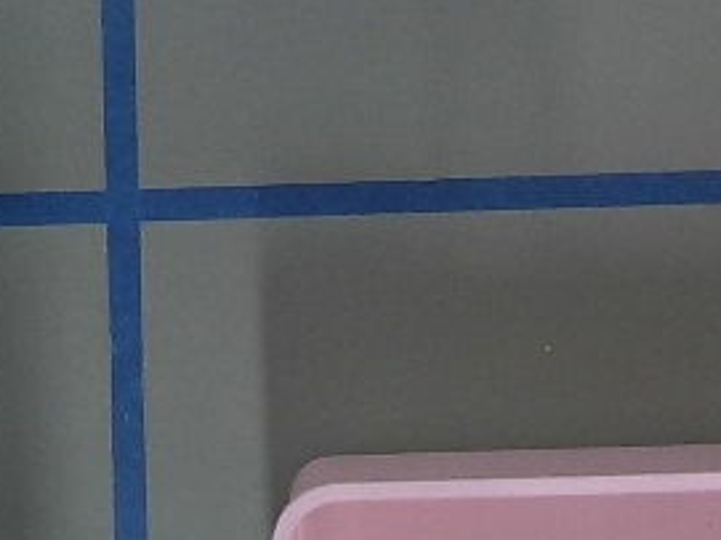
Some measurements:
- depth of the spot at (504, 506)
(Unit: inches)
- about 14.8in
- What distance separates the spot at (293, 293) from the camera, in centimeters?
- about 37.3cm
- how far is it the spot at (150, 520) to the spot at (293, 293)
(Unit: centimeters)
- about 8.1cm
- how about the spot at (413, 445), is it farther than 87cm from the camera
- nope
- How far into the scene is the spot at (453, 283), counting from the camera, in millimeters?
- about 378mm
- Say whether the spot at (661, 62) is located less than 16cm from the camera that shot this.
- nope
